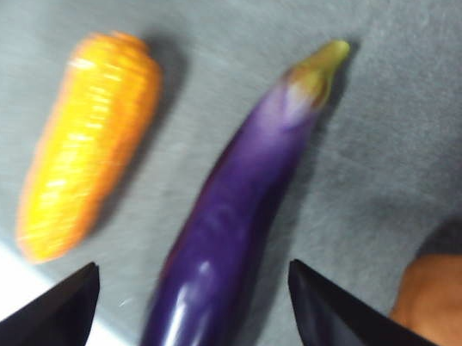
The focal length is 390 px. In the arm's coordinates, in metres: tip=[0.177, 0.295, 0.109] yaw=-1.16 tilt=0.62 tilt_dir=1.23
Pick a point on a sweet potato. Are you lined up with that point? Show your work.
Sweet potato: at (432, 302)
Spot straight below the gripper: (251, 252)
Offset right in the picture ≈ 0.067 m
Offset up in the picture ≈ -0.009 m
Picture right, in the arm's axes = (cos(yaw), sin(yaw)) = (cos(-1.16), sin(-1.16)) = (0.399, -0.917)
Picture up, in the arm's axes = (-sin(yaw), cos(yaw)) = (0.917, 0.399)
Move = offset right × picture right + offset up × picture up = 0.067 × (0.399, -0.917) + (-0.009) × (0.917, 0.399) = (0.018, -0.065) m
Goal = tip + move = (0.177, 0.295) + (0.018, -0.065) = (0.195, 0.230) m
Distance to move = √(0.018² + (-0.065)²) = 0.067 m
Lined up (within 0.02 m)? 0.067 ≥ 0.02, so no
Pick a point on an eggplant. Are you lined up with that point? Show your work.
Eggplant: at (230, 234)
Spot straight below the gripper: (251, 252)
Offset right in the picture ≈ -0.008 m
Offset up in the picture ≈ 0.008 m
Picture right, in the arm's axes = (cos(yaw), sin(yaw)) = (cos(-1.16), sin(-1.16)) = (0.399, -0.917)
Picture up, in the arm's axes = (-sin(yaw), cos(yaw)) = (0.917, 0.399)
Move = offset right × picture right + offset up × picture up = -0.008 × (0.399, -0.917) + 0.008 × (0.917, 0.399) = (0.004, 0.011) m
Goal = tip + move = (0.177, 0.295) + (0.004, 0.011) = (0.181, 0.306) m
Distance to move = √(0.004² + 0.011²) = 0.012 m
Lined up (within 0.02 m)? 0.012 < 0.02, so yes
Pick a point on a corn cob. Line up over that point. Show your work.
Corn cob: at (88, 147)
Spot straight below the gripper: (251, 252)
Offset right in the picture ≈ -0.087 m
Offset up in the picture ≈ 0.049 m
Picture right, in the arm's axes = (cos(yaw), sin(yaw)) = (cos(-1.16), sin(-1.16)) = (0.399, -0.917)
Picture up, in the arm's axes = (-sin(yaw), cos(yaw)) = (0.917, 0.399)
Move = offset right × picture right + offset up × picture up = -0.087 × (0.399, -0.917) + 0.049 × (0.917, 0.399) = (0.010, 0.099) m
Goal = tip + move = (0.177, 0.295) + (0.010, 0.099) = (0.187, 0.394) m
Distance to move = √(0.010² + 0.099²) = 0.100 m
Already lined up (within 0.02 m)? 0.100 ≥ 0.02, so no
